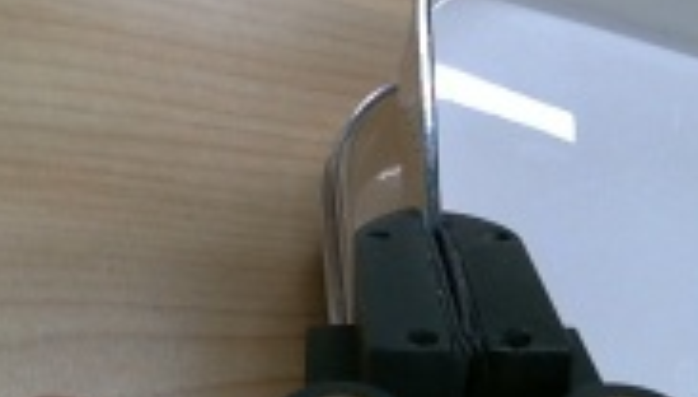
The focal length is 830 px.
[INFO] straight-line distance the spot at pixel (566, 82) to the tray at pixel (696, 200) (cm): 3.4
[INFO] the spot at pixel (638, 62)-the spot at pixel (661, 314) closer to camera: spot at pixel (661, 314)
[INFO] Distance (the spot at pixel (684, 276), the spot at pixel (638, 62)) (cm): 4.7
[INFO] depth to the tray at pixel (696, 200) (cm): 16.0
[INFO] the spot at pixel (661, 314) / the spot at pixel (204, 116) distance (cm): 9.3
